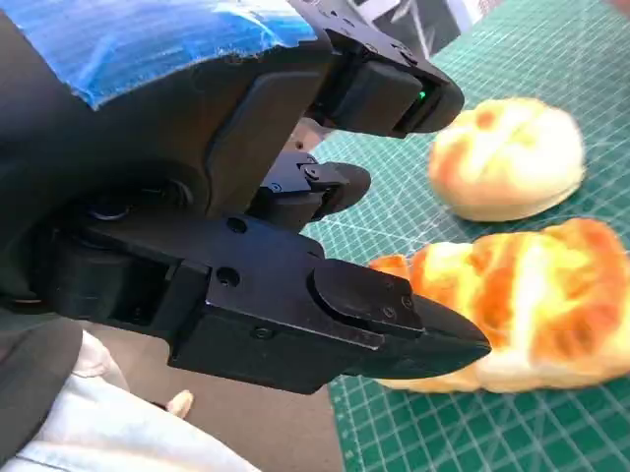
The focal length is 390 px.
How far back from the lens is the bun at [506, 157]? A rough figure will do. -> Roughly 19 centimetres
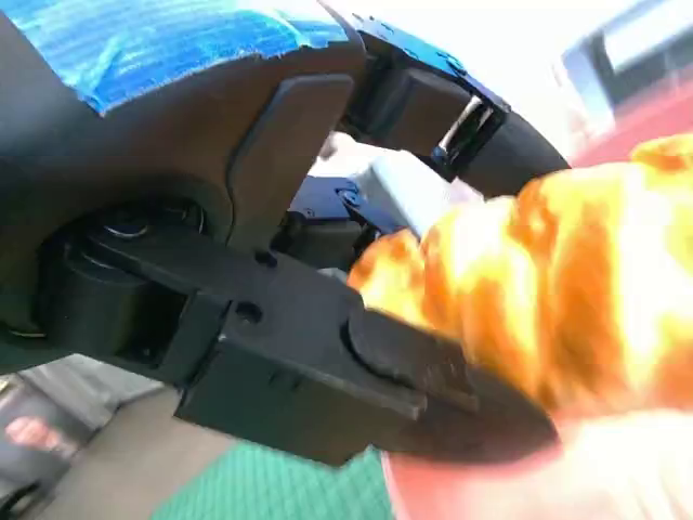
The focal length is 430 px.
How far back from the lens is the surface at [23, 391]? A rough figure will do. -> Roughly 242 centimetres
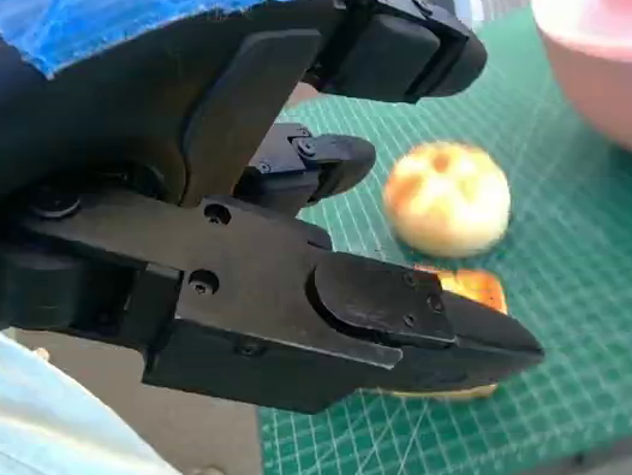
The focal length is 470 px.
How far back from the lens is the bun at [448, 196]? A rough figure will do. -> Roughly 28 centimetres
